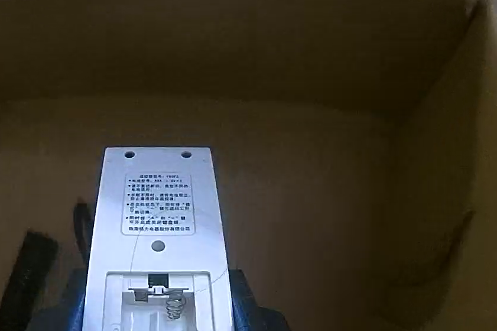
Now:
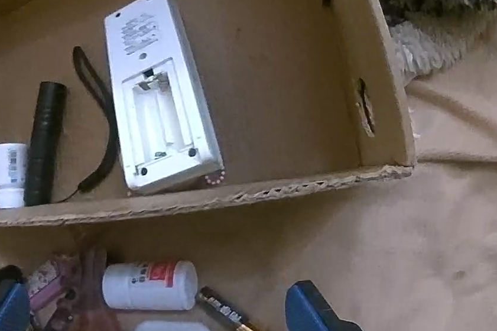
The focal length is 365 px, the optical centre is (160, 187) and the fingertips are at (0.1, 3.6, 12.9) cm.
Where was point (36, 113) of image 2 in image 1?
[16, 266]
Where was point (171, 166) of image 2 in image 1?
out of view
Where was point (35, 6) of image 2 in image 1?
[44, 104]
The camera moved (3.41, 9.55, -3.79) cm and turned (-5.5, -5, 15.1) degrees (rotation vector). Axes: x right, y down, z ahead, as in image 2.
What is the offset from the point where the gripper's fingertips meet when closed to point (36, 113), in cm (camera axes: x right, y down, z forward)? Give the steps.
Match in image 1: (16, 266)
Lens distortion: too large to triangulate
Estimated depth: about 23.8 cm
Right of the camera: about -8.5 cm
Down from the camera: about -5.1 cm
Offset = (right, down, depth) - fingertips = (-8.5, -5.1, 23.8) - (0.1, 3.6, 12.9) = (-8.6, -8.7, 10.9) cm
If I closed now, would that point be between the fingertips? no
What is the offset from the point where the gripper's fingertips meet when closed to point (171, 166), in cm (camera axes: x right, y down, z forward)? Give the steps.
Match in image 1: out of view, so can't triangulate
Estimated depth: about 16.7 cm
Right of the camera = (x - centre x) * depth / focal length = (171 - 160) * 16.7 / 365 = 0.5 cm
Down from the camera = (y - centre y) * depth / focal length = (166 - 187) * 16.7 / 365 = -1.0 cm
Offset = (right, down, depth) - fingertips = (0.5, -1.0, 16.7) - (0.1, 3.6, 12.9) = (0.4, -4.6, 3.8) cm
If I closed now, would that point be between the fingertips? no
